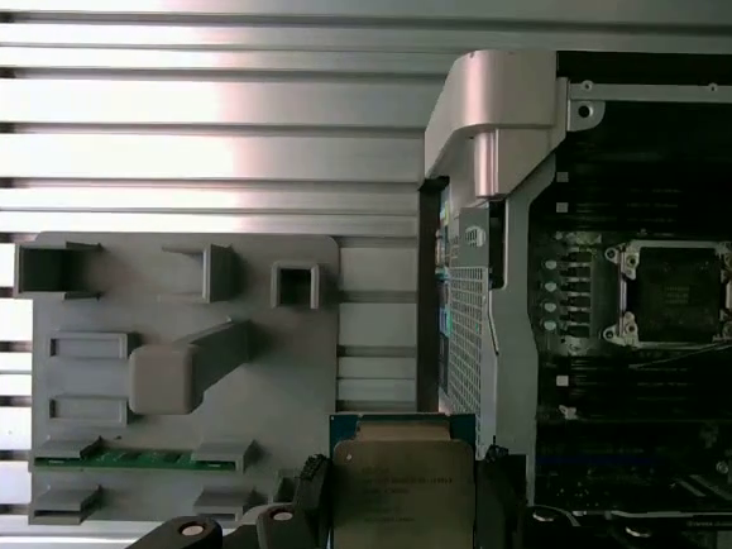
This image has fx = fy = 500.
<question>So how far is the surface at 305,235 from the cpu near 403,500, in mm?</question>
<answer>My estimate is 237 mm.</answer>
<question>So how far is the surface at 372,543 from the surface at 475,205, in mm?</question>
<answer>My estimate is 141 mm.</answer>
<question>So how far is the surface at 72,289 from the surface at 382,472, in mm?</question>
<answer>My estimate is 303 mm.</answer>
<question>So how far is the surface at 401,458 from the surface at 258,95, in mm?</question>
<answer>My estimate is 294 mm.</answer>
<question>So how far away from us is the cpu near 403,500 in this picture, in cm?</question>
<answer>The depth is 15.0 cm.</answer>
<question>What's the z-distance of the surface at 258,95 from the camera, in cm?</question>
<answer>36.2 cm, roughly.</answer>
